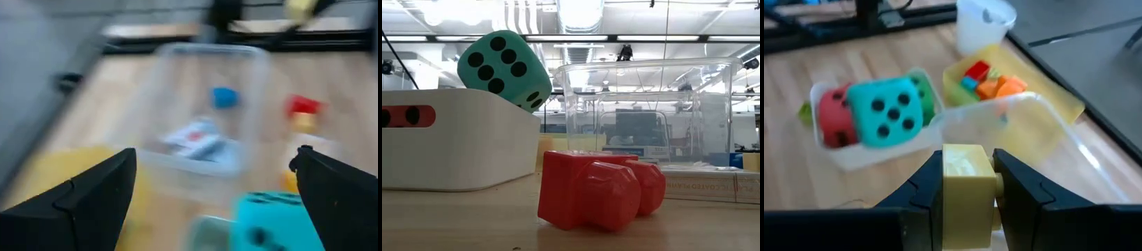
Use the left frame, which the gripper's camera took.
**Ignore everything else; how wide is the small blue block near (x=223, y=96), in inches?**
My estimate is 2.4 in.

